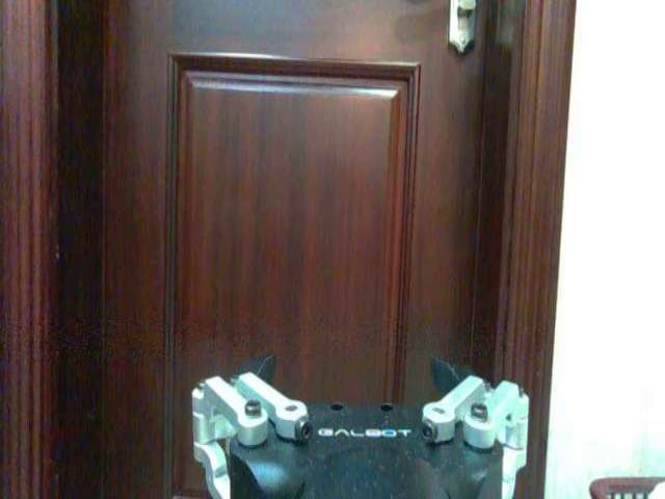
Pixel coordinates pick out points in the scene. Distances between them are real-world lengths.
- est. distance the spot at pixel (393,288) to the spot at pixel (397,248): 0.054 metres
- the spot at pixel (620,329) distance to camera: 0.504 metres
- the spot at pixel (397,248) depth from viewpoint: 0.609 metres
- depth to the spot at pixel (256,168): 0.607 metres
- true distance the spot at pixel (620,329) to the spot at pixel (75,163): 0.871 metres
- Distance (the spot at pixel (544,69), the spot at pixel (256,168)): 0.466 metres
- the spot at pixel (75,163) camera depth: 0.546 metres
